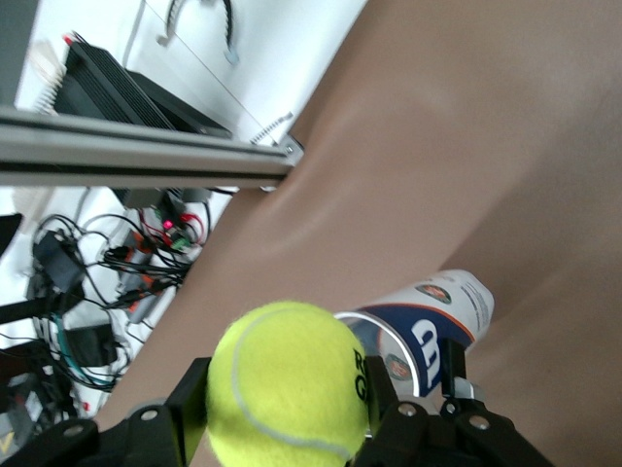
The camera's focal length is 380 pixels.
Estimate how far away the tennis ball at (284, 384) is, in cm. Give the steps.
Actual span ≈ 5.8 cm
Opposite edges: (207, 384), (365, 384)
Span in pixels = 365 - 207 = 158 px
Distance from the camera = focal length × actual span / span in pixels = 380 × 5.8 / 158 = 13.9 cm
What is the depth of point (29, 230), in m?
0.95
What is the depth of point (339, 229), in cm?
46.0
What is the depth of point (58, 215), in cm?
85.2
